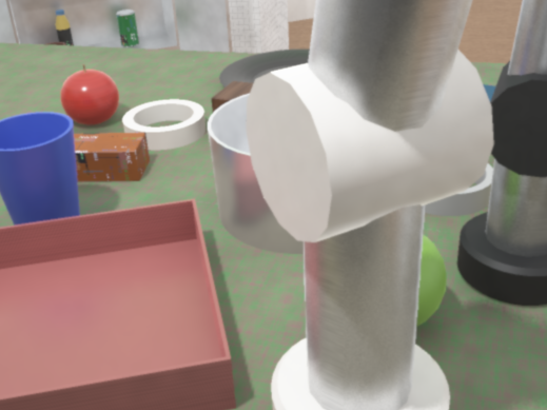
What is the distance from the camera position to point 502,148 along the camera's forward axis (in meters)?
0.475

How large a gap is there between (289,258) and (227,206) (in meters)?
0.076

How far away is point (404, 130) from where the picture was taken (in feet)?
0.970

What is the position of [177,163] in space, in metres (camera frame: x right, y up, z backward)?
(-0.110, 0.047, -0.767)

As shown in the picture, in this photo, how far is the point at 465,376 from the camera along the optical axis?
0.466m

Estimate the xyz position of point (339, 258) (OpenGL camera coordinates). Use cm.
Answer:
(3.3, -2.7, -33.8)

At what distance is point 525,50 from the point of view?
1.494 ft

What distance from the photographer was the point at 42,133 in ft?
2.122

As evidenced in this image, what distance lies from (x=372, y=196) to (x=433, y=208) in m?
0.359

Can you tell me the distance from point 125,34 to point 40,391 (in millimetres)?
2156

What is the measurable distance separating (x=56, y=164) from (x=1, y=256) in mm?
94

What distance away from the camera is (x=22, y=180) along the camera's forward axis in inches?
23.12

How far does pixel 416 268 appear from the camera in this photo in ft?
1.169

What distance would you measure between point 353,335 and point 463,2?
0.590ft

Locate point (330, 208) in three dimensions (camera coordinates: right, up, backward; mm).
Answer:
(24, -1, -291)

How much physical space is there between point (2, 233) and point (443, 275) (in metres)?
0.370

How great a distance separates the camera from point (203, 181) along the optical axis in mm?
726

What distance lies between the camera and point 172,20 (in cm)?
240.2
